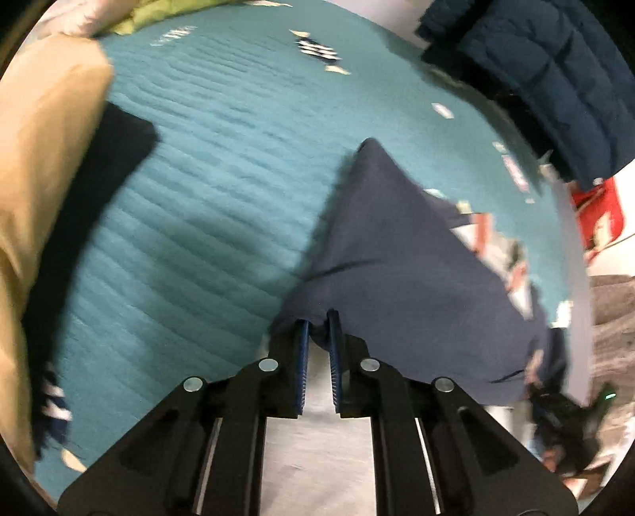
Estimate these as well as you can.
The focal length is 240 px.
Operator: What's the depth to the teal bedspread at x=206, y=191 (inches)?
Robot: around 6.8 inches
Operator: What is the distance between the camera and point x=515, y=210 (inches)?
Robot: around 13.8 inches
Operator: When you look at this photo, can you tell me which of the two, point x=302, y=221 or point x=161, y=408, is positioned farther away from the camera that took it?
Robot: point x=302, y=221
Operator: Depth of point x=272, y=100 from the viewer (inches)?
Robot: around 8.9 inches
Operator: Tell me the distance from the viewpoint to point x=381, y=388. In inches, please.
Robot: around 2.5 inches
